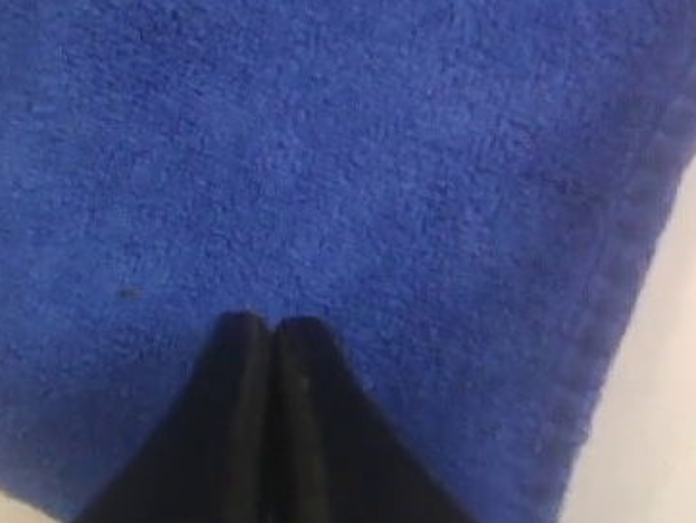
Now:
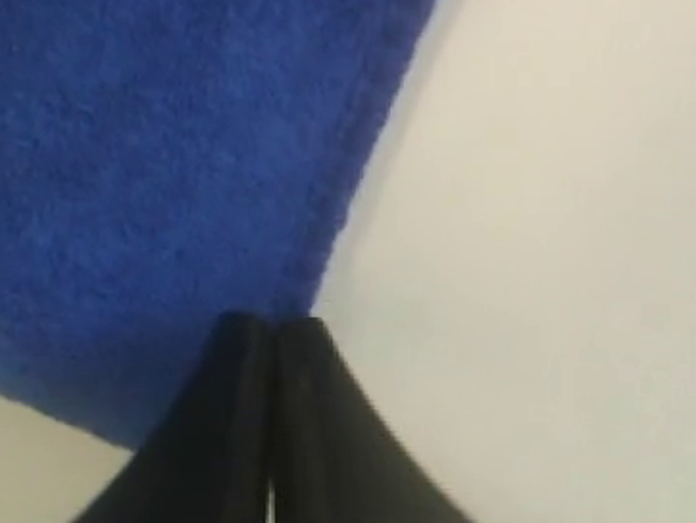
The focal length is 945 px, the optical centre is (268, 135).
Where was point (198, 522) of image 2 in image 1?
on the gripper
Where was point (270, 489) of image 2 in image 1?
on the gripper
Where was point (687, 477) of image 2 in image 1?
out of view
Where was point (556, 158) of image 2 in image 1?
out of view
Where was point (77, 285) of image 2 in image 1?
out of view
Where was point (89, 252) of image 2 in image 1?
out of view
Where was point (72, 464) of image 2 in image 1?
out of view
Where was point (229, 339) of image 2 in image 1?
on the gripper
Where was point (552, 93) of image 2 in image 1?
out of view
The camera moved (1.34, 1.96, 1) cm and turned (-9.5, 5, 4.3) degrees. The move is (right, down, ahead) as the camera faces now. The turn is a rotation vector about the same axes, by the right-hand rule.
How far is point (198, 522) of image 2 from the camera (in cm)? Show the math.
Match in image 1: it moves with the camera, so can't triangulate
Estimated depth ≈ 7.3 cm
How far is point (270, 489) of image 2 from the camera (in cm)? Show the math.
Match in image 1: it moves with the camera, so can't triangulate
Estimated depth ≈ 9.7 cm
